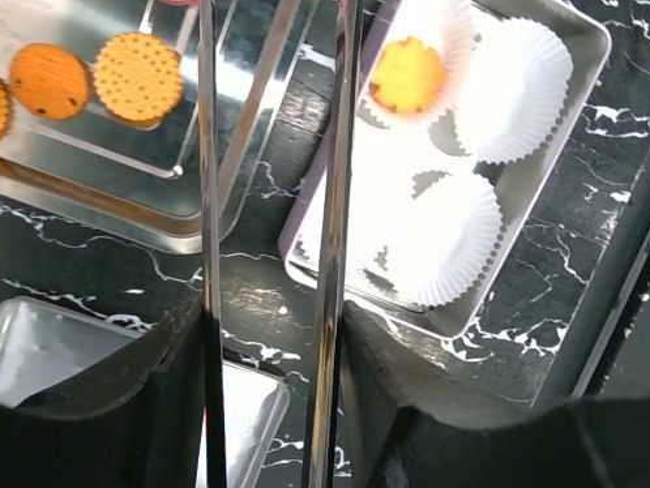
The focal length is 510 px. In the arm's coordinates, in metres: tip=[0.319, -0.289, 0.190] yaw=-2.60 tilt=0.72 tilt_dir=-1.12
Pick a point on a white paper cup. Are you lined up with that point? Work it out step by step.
White paper cup: pixel (524, 69)
Spot straight below the gripper: (257, 231)
Gap right in the picture: about 0.153 m
Gap up in the picture: about 0.099 m
Picture right, in the arm's axes = (cos(yaw), sin(yaw)) = (cos(-2.60), sin(-2.60)) = (-0.857, -0.516)
Picture up, in the arm's axes = (-sin(yaw), cos(yaw)) = (0.516, -0.857)
Move = gap right * picture right + gap up * picture up = 0.153 * (-0.857, -0.516) + 0.099 * (0.516, -0.857) = (-0.080, -0.164) m
Target = tip + move = (0.319, -0.289) + (-0.080, -0.164) = (0.239, -0.453) m
Length of the move = sqrt((-0.080)^2 + (-0.164)^2) = 0.182 m
Lined up (within 0.02 m)? 0.182 >= 0.02, so no
